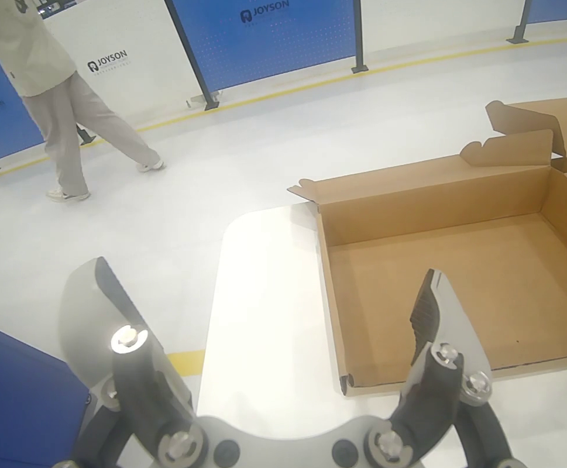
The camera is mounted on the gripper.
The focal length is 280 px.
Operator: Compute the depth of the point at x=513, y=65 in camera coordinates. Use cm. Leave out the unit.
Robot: 229
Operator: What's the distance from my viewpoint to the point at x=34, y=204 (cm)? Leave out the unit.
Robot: 253
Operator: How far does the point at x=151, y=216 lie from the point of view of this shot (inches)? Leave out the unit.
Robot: 77
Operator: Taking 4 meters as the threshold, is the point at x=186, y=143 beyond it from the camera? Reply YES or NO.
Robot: NO
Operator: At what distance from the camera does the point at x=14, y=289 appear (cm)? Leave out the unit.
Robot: 173
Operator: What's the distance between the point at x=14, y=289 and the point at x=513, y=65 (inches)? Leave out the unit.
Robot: 163
